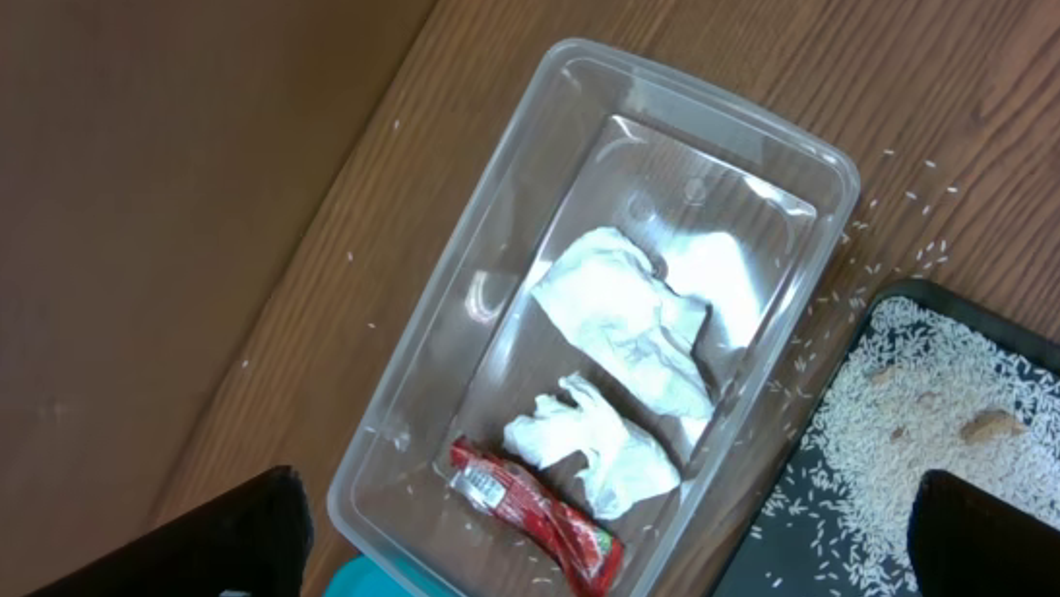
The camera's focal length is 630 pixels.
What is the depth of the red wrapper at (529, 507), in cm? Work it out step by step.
Actual size ≈ 13.7 cm
Edge pixels: (455, 441), (611, 581)
Apparent size = √((611 - 455)² + (581 - 441)²) = 210 px
Depth = focal length · actual size / apparent size = 630 · 13.7 / 210 = 41.1 cm
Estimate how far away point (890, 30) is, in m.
0.397
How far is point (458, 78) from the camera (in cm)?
47.9
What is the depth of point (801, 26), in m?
0.411
